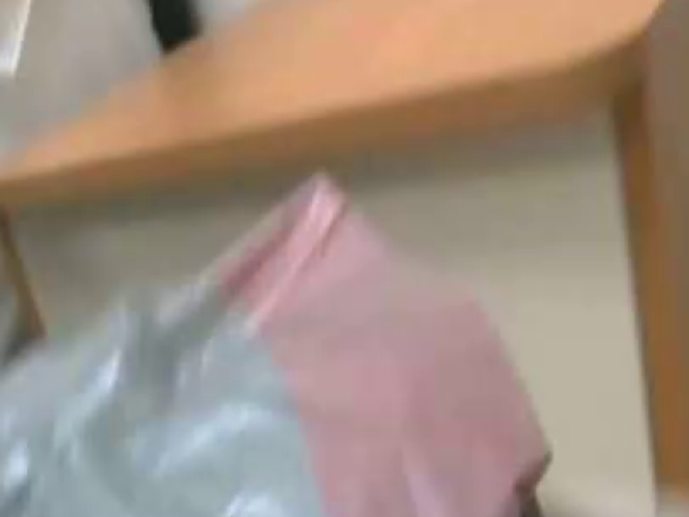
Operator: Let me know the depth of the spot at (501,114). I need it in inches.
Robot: 11.2 inches
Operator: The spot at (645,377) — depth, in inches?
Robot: 12.3 inches
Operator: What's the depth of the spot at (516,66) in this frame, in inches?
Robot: 11.0 inches
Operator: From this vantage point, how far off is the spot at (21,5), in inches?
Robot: 23.2 inches
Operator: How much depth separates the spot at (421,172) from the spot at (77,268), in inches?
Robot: 5.3 inches
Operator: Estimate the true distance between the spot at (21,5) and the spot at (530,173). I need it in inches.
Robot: 16.5 inches
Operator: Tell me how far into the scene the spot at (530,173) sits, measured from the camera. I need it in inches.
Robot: 12.1 inches
